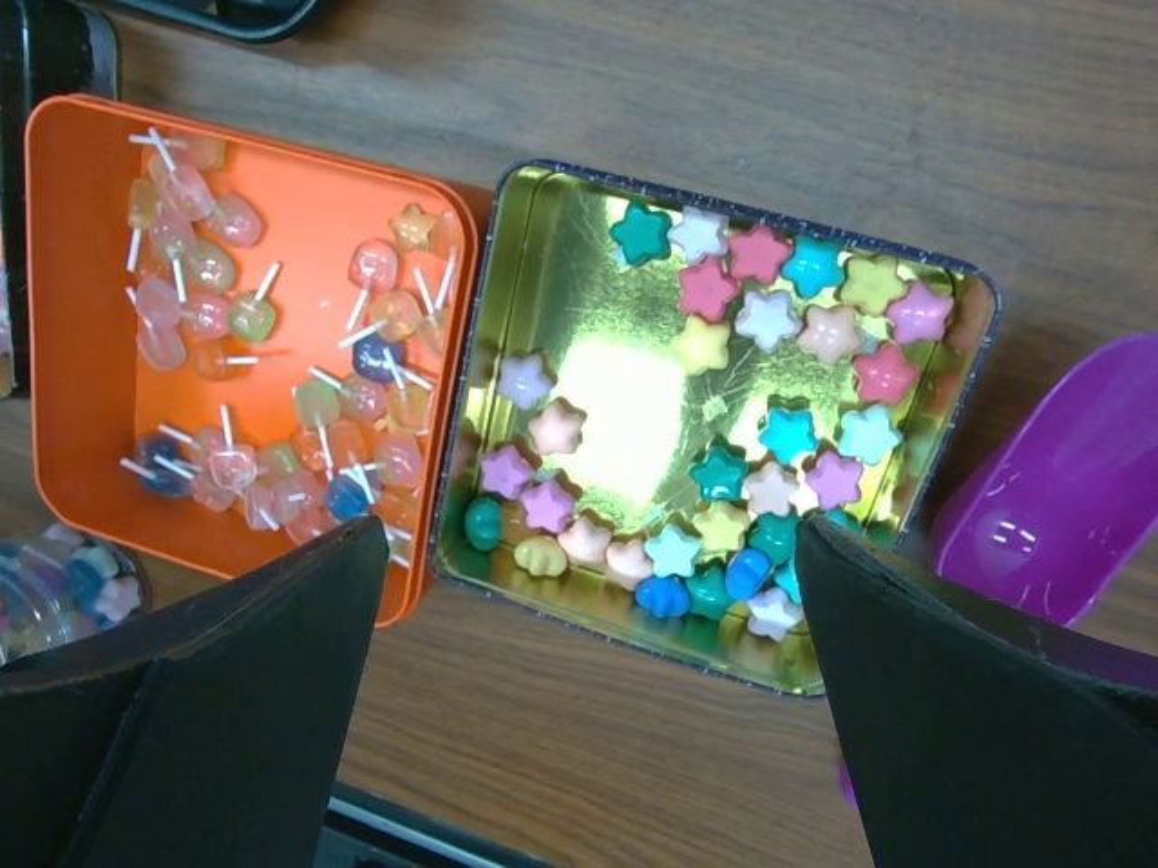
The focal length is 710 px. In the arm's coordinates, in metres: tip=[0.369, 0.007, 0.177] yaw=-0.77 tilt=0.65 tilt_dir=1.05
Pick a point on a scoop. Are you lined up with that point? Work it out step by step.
Scoop: pixel (1043, 523)
Going straight down, the gripper lands at: (661, 396)
Gap right in the image ≈ 0.149 m
Gap up in the image ≈ -0.043 m
Image right, in the arm's axes = (cos(yaw), sin(yaw)) = (cos(-0.77), sin(-0.77)) = (0.718, -0.696)
Image up, in the arm's axes = (-sin(yaw), cos(yaw)) = (0.696, 0.718)
Move = gap right × image right + gap up × image up = 0.149 × (0.718, -0.696) + (-0.043) × (0.696, 0.718) = (0.077, -0.135) m
Target = tip + move = (0.369, 0.007) + (0.077, -0.135) = (0.446, -0.128) m
Length of the move = √(0.077² + (-0.135)²) = 0.155 m
Lined up (within 0.02 m)? 0.155 ≥ 0.02, so no
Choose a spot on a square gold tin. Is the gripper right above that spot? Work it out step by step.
Square gold tin: pixel (556, 297)
Going straight down, the gripper lands at: (661, 396)
Gap right in the image ≈ -0.045 m
Gap up in the image ≈ 0.040 m
Image right, in the arm's axes = (cos(yaw), sin(yaw)) = (cos(-0.77), sin(-0.77)) = (0.718, -0.696)
Image up, in the arm's axes = (-sin(yaw), cos(yaw)) = (0.696, 0.718)
Move = gap right × image right + gap up × image up = -0.045 × (0.718, -0.696) + 0.040 × (0.696, 0.718) = (-0.004, 0.060) m
Target = tip + move = (0.369, 0.007) + (-0.004, 0.060) = (0.365, 0.067) m
Length of the move = √((-0.004)² + 0.060²) = 0.060 m
Lined up (within 0.02 m)? 0.060 ≥ 0.02, so no
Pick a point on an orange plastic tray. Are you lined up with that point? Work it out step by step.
Orange plastic tray: pixel (98, 396)
Going straight down, the gripper lands at: (661, 396)
Gap right in the image ≈ -0.265 m
Gap up in the image ≈ -0.005 m
Image right, in the arm's axes = (cos(yaw), sin(yaw)) = (cos(-0.77), sin(-0.77)) = (0.718, -0.696)
Image up, in the arm's axes = (-sin(yaw), cos(yaw)) = (0.696, 0.718)
Move = gap right × image right + gap up × image up = -0.265 × (0.718, -0.696) + (-0.005) × (0.696, 0.718) = (-0.194, 0.181) m
Target = tip + move = (0.369, 0.007) + (-0.194, 0.181) = (0.175, 0.188) m
Length of the move = √((-0.194)² + 0.181²) = 0.265 m
Lined up (within 0.02 m)? 0.265 ≥ 0.02, so no
